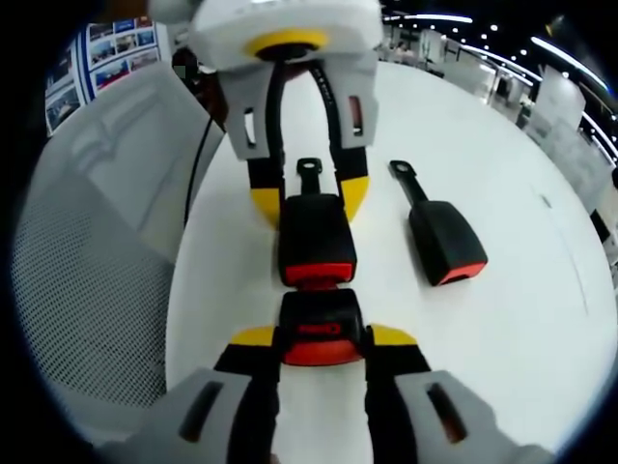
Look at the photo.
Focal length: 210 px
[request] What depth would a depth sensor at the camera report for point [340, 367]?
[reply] roughly 111 millimeters
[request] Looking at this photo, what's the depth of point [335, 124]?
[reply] roughly 114 millimeters
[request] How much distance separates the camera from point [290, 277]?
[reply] roughly 126 millimeters
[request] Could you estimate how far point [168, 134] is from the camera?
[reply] roughly 185 millimeters
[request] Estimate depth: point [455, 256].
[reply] roughly 121 millimeters
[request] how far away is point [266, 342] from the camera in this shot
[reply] roughly 85 millimeters
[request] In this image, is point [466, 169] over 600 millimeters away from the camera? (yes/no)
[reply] no
